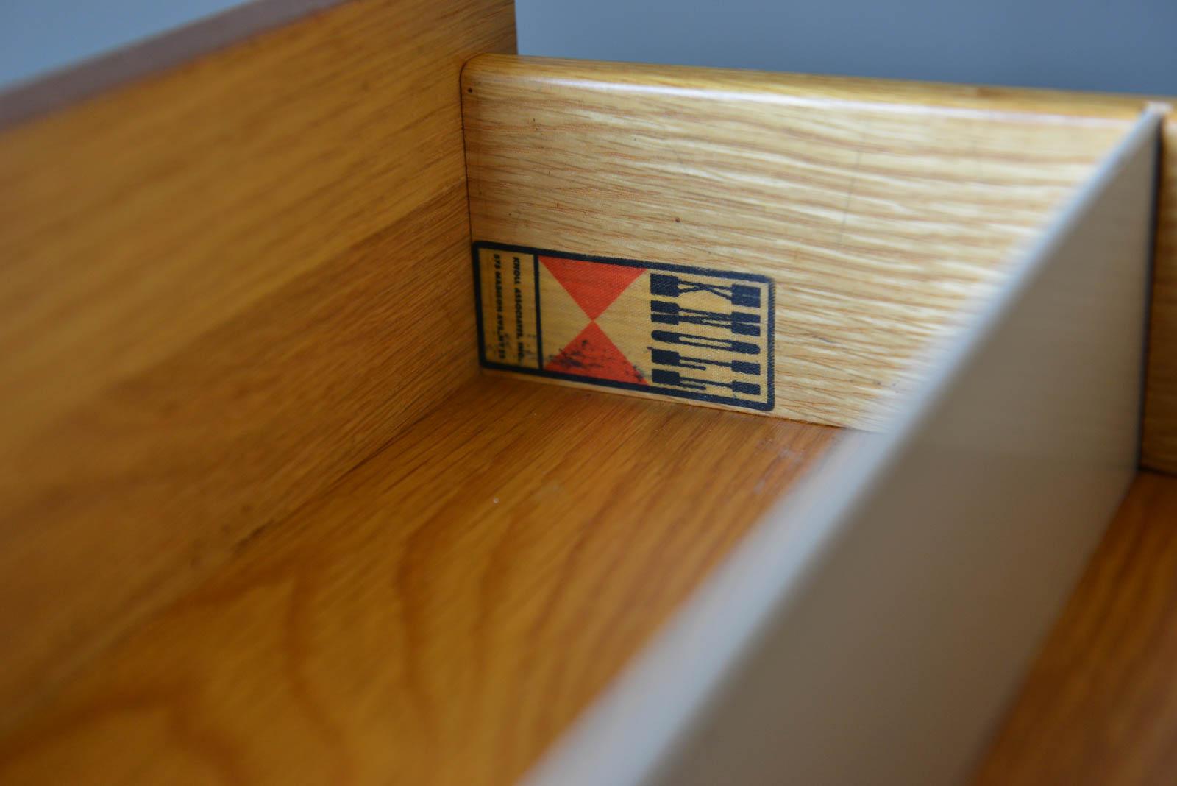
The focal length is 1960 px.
What distance separates the paper label sticker from the camera? -> 14.5 in
